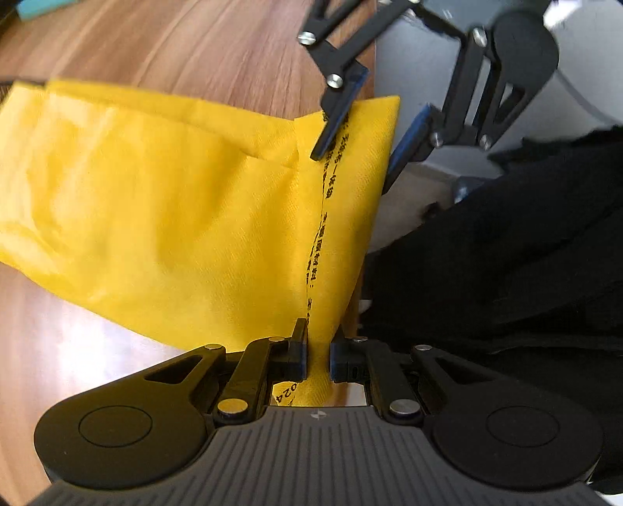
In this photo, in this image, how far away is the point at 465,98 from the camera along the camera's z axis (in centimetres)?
12.0

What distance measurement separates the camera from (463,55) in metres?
0.108

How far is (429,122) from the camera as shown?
0.435 ft

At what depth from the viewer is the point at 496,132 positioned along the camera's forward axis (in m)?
0.130

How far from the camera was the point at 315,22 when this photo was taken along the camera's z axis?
0.112 metres

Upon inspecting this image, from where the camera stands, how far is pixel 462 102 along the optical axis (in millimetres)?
121

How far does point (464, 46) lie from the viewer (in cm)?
10.4
